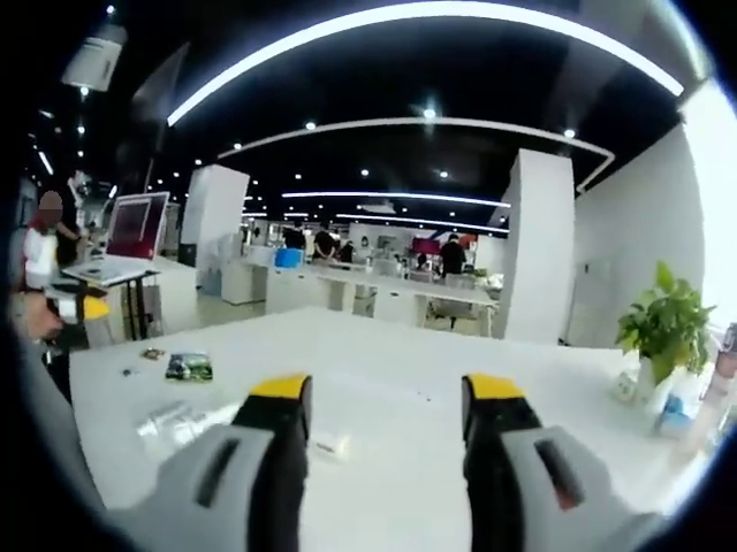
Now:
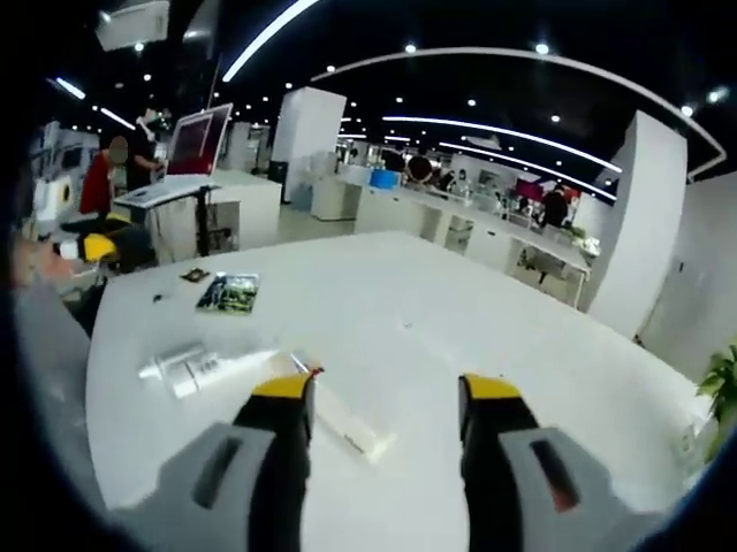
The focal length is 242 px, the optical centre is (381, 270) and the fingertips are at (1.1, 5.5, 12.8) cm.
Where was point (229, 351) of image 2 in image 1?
[211, 406]
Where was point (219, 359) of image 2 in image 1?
[205, 412]
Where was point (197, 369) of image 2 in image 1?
[191, 420]
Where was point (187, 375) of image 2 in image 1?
[183, 425]
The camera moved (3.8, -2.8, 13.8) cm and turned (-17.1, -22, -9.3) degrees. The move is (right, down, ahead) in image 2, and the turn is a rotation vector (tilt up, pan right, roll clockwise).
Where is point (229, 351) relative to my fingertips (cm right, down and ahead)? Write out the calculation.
Match in image 1: (211, 406)
Lens distortion: too large to triangulate
Estimated depth ≈ 26.8 cm
Right of the camera ≈ -20.7 cm
Down from the camera ≈ 11.1 cm
From the fingertips = (right, down, depth) - fingertips = (-20.7, 11.1, 26.8) - (1.1, 5.5, 12.8) = (-21.8, 5.6, 14.0) cm
Is that point where the fingertips would close? no
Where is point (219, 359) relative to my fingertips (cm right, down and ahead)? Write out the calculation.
Match in image 1: (205, 412)
Lens distortion: too large to triangulate
Estimated depth ≈ 24.5 cm
Right of the camera ≈ -21.0 cm
Down from the camera ≈ 11.6 cm
From the fingertips = (right, down, depth) - fingertips = (-21.0, 11.6, 24.5) - (1.1, 5.5, 12.8) = (-22.1, 6.1, 11.7) cm
Is that point where the fingertips would close? no
